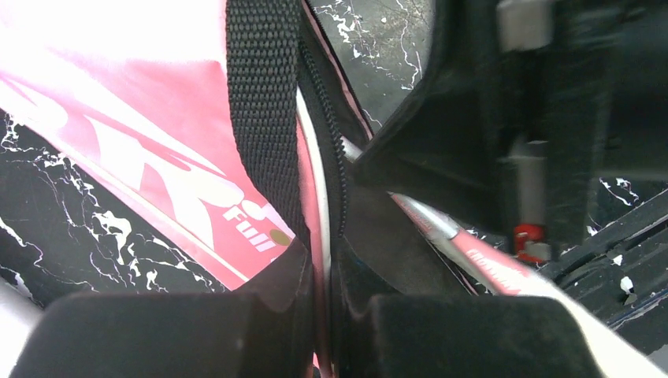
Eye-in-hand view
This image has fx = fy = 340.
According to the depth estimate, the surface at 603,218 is 0.336 meters from the camera.
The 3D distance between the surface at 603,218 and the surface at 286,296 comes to 0.386 meters.
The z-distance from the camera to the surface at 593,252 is 0.348 meters.
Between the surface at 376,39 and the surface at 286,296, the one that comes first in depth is the surface at 286,296.
